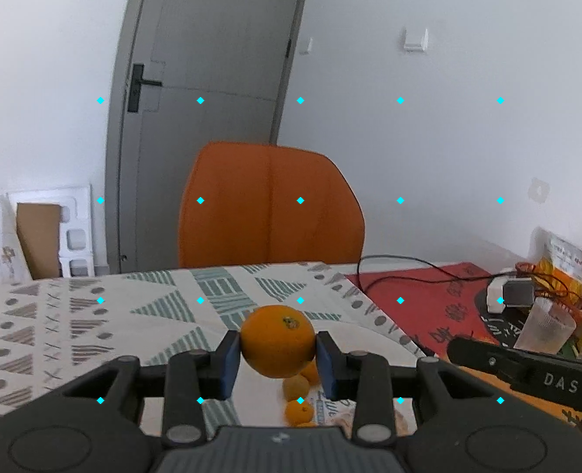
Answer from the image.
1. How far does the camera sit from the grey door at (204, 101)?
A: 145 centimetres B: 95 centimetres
A
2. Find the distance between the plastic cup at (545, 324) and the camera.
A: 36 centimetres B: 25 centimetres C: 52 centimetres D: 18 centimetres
A
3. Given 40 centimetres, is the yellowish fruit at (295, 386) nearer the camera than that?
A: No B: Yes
B
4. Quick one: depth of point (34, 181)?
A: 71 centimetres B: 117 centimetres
B
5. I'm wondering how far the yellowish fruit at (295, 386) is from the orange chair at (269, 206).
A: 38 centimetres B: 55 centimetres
B
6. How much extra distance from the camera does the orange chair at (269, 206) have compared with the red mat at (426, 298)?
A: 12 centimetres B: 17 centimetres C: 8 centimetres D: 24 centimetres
D
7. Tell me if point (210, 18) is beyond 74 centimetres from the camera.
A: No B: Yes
B
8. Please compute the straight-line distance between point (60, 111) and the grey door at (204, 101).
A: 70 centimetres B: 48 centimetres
A
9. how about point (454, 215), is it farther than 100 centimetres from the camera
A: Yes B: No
B
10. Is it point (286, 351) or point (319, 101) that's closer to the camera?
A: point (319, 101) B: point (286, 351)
B
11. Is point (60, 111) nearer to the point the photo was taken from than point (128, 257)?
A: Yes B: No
A
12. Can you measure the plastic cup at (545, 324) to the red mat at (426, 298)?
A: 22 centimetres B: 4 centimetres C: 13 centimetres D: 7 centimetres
A
